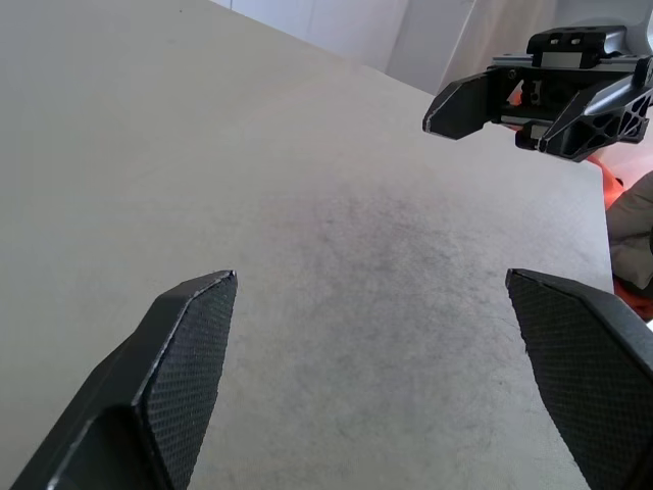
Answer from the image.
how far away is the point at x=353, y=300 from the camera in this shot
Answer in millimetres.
~233 millimetres

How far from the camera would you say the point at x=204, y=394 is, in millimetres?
~79 millimetres

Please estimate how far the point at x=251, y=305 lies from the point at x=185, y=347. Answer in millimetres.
~142 millimetres

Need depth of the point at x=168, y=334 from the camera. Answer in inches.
~2.6 inches

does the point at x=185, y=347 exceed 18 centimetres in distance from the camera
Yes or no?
no

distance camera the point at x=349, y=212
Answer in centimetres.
~29.0 centimetres

